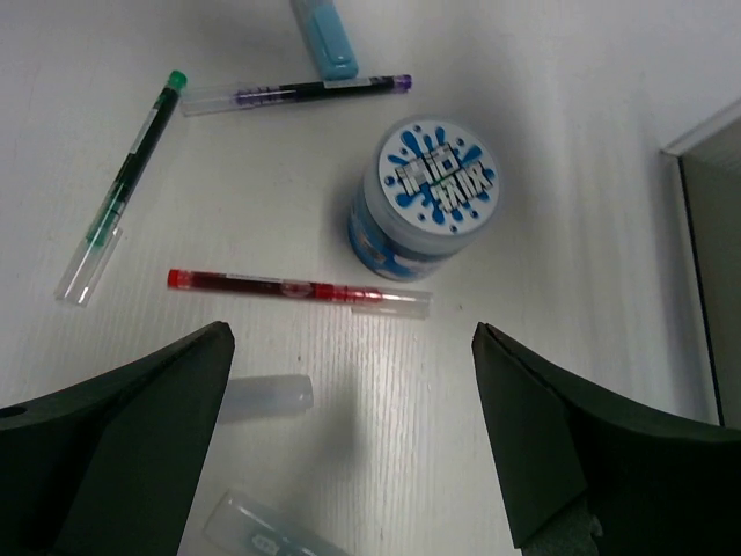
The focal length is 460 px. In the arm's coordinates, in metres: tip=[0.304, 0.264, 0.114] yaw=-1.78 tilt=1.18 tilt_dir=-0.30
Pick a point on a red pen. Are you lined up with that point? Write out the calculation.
Red pen: at (366, 300)
Where the gripper would land if lowered vertically: (315, 366)
Gap right in the image ≈ 0.026 m
Gap up in the image ≈ 0.036 m
Image right, in the arm's axes = (cos(yaw), sin(yaw)) = (cos(-1.78), sin(-1.78)) = (-0.208, -0.978)
Image up, in the arm's axes = (-sin(yaw), cos(yaw)) = (0.978, -0.208)
Move = gap right × image right + gap up × image up = 0.026 × (-0.208, -0.978) + 0.036 × (0.978, -0.208) = (0.030, -0.033) m
Goal = tip + move = (0.304, 0.264) + (0.030, -0.033) = (0.334, 0.231) m
Length of the move = √(0.030² + (-0.033)²) = 0.045 m
Lined up (within 0.02 m)? 0.045 ≥ 0.02, so no
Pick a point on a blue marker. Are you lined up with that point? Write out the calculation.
Blue marker: at (322, 22)
Where the gripper would land if lowered vertically: (315, 366)
Gap right in the image ≈ -0.007 m
Gap up in the image ≈ 0.207 m
Image right, in the arm's axes = (cos(yaw), sin(yaw)) = (cos(-1.78), sin(-1.78)) = (-0.208, -0.978)
Image up, in the arm's axes = (-sin(yaw), cos(yaw)) = (0.978, -0.208)
Move = gap right × image right + gap up × image up = -0.007 × (-0.208, -0.978) + 0.207 × (0.978, -0.208) = (0.204, -0.036) m
Goal = tip + move = (0.304, 0.264) + (0.204, -0.036) = (0.508, 0.228) m
Length of the move = √(0.204² + (-0.036)²) = 0.207 m
Lined up (within 0.02 m)? 0.207 ≥ 0.02, so no
